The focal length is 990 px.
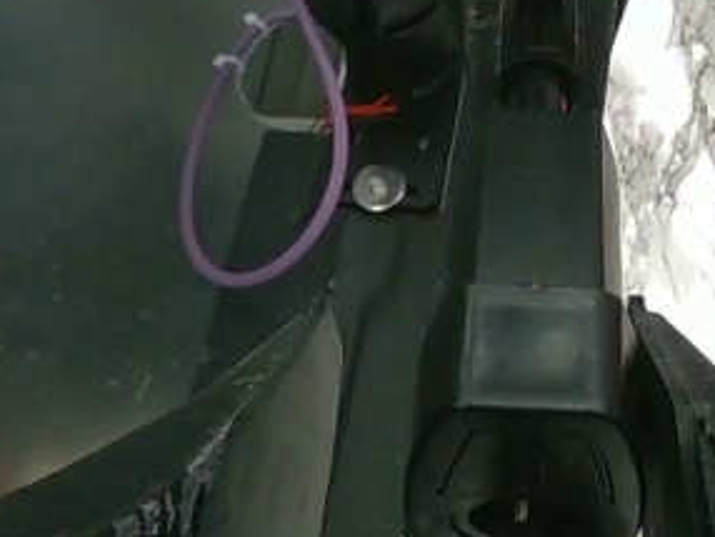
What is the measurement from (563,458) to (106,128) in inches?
21.92

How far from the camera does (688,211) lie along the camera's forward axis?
1.663 feet

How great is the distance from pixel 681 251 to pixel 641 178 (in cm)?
4.9

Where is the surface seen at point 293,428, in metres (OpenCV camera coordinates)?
(-0.007, 0.020, 0.125)

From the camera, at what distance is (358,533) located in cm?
47.5

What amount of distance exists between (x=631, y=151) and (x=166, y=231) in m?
0.266

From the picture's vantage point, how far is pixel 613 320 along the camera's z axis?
0.108 m

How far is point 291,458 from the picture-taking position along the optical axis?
0.124 meters

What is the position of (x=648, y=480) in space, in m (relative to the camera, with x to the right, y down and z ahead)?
(0.036, 0.026, 0.119)

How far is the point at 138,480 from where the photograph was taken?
0.301ft

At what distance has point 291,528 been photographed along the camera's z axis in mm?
124

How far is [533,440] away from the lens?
10.5 cm

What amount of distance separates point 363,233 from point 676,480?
1.466ft

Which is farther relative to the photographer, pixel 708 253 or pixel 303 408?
pixel 708 253

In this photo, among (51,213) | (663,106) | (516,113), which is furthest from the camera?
(51,213)

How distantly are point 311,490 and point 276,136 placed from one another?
47.0 centimetres

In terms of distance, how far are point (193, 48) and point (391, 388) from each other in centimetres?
27.0

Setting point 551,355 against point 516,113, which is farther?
point 516,113

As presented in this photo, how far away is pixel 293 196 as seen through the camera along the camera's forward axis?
56.7cm

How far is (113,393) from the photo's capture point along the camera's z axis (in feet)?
1.764

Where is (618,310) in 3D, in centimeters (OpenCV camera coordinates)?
(3.0, 0.5, 11.0)

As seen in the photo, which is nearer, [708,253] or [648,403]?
[648,403]

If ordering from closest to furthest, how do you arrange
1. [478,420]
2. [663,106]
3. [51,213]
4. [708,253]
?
[478,420] → [708,253] → [663,106] → [51,213]
